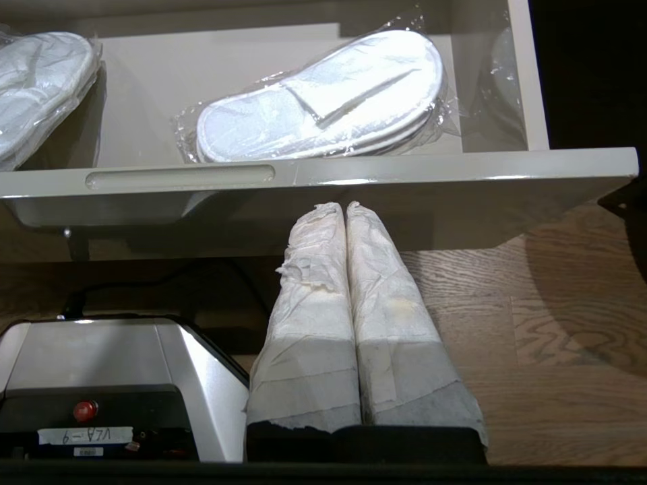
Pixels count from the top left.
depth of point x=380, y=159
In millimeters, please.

About 265 mm.

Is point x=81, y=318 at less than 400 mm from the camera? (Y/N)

N

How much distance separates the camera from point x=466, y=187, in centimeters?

Around 27.2 cm.

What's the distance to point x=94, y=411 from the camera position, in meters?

0.556 m.

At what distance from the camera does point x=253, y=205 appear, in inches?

Point x=253, y=205 sits about 11.3 in away.

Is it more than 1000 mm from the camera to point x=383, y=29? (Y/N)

N

